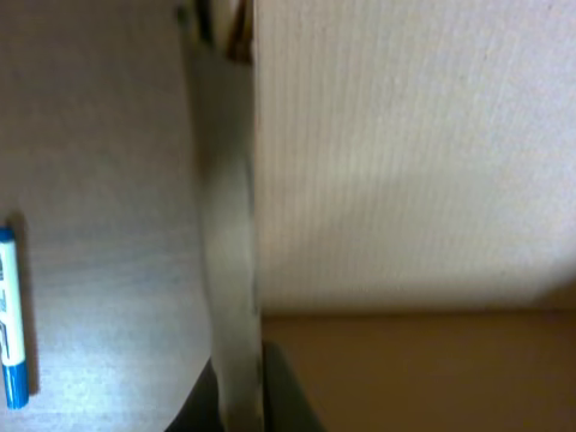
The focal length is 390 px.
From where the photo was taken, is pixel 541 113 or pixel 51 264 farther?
pixel 51 264

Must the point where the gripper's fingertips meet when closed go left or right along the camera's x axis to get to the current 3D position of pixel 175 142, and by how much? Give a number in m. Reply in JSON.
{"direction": "left", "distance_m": 0.059}

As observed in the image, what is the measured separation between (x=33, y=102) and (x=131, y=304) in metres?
0.145

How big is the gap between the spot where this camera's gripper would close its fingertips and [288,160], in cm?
5.8

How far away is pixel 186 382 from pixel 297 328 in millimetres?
168

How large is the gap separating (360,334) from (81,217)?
18.8 cm

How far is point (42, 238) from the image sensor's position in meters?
0.250

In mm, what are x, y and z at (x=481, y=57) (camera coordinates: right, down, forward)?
(77, -64, 163)

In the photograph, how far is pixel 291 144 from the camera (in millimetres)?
117

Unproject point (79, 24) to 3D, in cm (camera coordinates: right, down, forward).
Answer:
(-12.3, -11.3, 21.8)

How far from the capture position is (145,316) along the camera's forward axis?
25.9 cm

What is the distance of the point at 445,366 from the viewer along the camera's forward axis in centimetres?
18.6

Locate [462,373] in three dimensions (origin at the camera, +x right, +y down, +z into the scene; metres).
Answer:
(0.078, 0.071, 0.184)

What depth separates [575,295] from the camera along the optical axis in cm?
21.2

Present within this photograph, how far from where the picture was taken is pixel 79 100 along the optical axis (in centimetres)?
22.8

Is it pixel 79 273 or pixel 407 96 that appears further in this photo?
pixel 79 273

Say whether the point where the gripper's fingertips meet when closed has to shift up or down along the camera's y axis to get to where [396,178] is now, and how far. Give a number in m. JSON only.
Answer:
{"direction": "up", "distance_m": 0.046}

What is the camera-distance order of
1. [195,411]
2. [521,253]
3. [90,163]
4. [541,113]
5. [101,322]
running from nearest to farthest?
[195,411], [541,113], [521,253], [90,163], [101,322]

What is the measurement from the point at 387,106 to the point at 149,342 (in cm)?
22.8

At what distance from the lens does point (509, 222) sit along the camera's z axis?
0.193 m

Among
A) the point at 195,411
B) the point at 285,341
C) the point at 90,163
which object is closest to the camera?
the point at 195,411

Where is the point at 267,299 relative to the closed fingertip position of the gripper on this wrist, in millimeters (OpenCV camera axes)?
(2, -5, 45)

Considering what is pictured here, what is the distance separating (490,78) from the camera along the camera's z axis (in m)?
0.167

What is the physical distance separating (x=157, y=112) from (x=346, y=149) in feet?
0.493

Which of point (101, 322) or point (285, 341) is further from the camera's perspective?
point (101, 322)

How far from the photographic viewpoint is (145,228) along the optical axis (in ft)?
0.802

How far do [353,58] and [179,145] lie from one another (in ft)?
0.487
